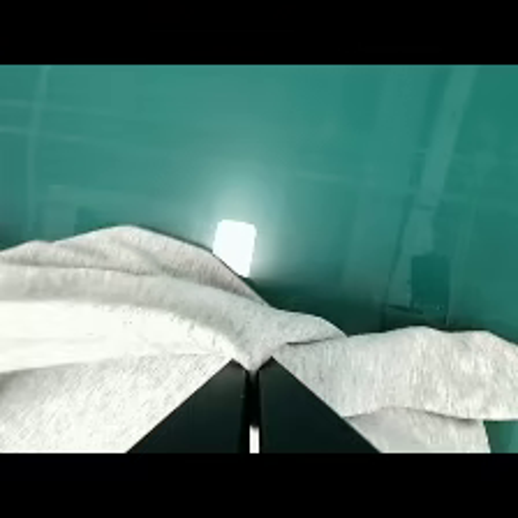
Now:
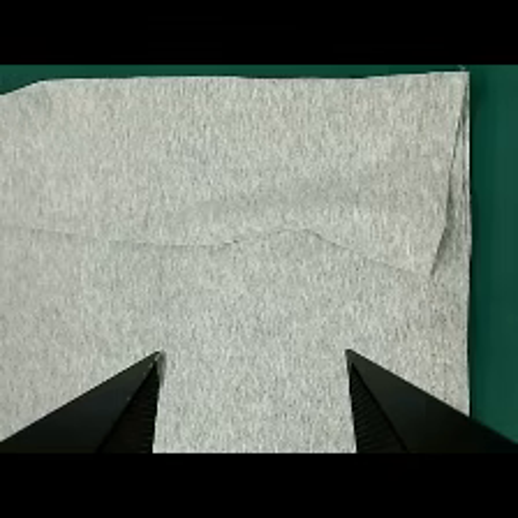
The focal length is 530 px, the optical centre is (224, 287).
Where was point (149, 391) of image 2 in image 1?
on the gripper
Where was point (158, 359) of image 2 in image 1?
on the gripper
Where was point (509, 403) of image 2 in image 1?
out of view
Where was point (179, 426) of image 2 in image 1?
out of view
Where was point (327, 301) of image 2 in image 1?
out of view
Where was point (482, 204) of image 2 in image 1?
out of view
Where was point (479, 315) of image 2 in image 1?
out of view
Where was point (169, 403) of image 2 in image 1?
out of view
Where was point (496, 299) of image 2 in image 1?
out of view
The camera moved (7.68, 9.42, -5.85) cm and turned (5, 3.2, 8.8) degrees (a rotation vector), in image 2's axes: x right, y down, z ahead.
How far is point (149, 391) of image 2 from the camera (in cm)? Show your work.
Same point in image 1: it moves with the camera, so can't triangulate
Estimated depth ≈ 14.9 cm
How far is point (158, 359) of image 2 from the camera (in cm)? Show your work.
Same point in image 1: it moves with the camera, so can't triangulate
Estimated depth ≈ 16.1 cm
